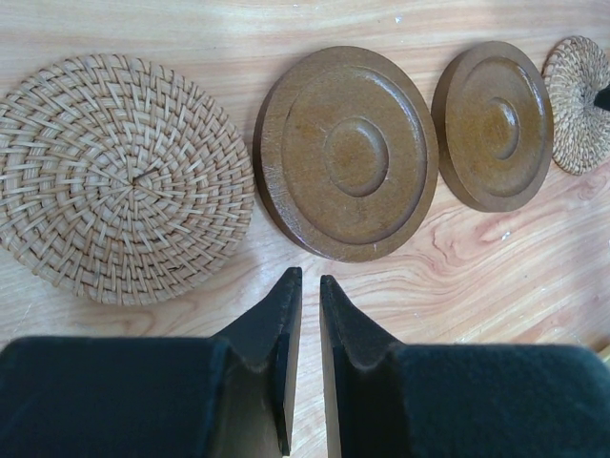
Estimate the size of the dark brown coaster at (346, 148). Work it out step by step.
Real span ≈ 10.6 cm
Edge pixels: (345, 47), (345, 260)
Span in the image = 260 − 47 = 213 px
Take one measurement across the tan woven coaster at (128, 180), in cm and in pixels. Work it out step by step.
Real span ≈ 9.8 cm
Edge pixels: (126, 57), (126, 303)
Span in the image = 303 − 57 = 246 px
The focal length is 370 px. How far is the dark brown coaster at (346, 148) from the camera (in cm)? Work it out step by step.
Distance from the camera = focal length × real span / span in the image = 370 × 10.6 / 213 = 18.4 cm
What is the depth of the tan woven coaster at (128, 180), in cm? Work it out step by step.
Distance from the camera = focal length × real span / span in the image = 370 × 9.8 / 246 = 14.7 cm
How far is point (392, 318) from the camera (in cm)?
22.1
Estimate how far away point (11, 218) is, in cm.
13.1
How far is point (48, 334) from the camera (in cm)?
14.2
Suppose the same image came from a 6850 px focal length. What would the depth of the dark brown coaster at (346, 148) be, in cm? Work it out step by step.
Distance from the camera = focal length × real span / span in the image = 6850 × 10.6 / 213 = 340.9 cm
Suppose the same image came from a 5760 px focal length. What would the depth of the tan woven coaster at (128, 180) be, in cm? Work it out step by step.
Distance from the camera = focal length × real span / span in the image = 5760 × 9.8 / 246 = 229.5 cm
